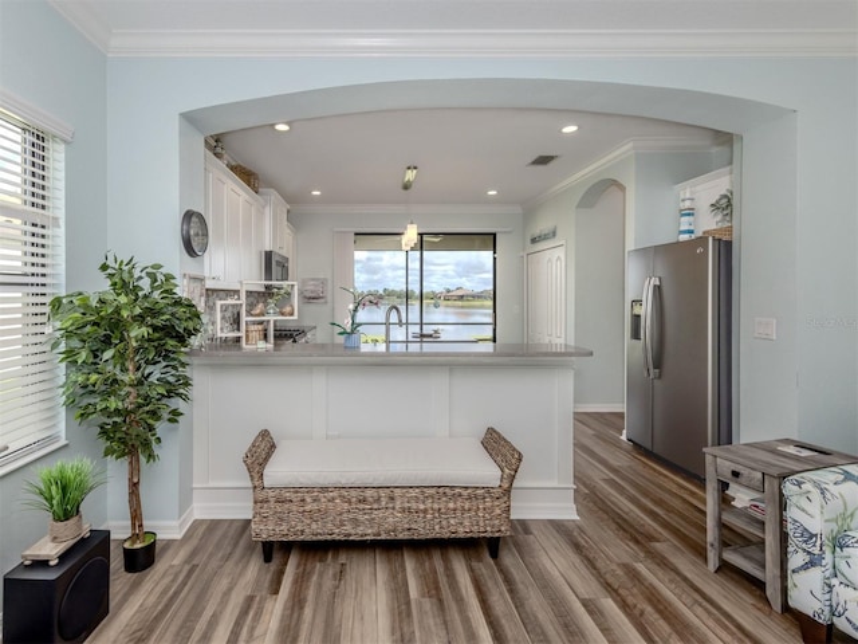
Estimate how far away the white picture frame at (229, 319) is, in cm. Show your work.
Endpoints: (229, 299), (229, 338)
Physical span ≈ 35.7 cm
Span in the image = 338 - 299 = 39 px
Focal length ≈ 480 px
Depth = focal length × physical span / span in the image = 480 × 35.7 / 39 = 439.4 cm
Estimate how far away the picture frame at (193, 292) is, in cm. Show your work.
Endpoints: (201, 274), (200, 311)
Physical span ≈ 23.2 cm
Span in the image = √((201 - 200)² + (311 - 274)²) = 37 px
Depth = focal length × physical span / span in the image = 480 × 23.2 / 37 = 301.0 cm
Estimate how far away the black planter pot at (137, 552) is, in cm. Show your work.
Endpoints: (143, 531), (143, 571)
Physical span ≈ 19.2 cm
Span in the image = 571 - 531 = 40 px
Depth = focal length × physical span / span in the image = 480 × 19.2 / 40 = 230.4 cm
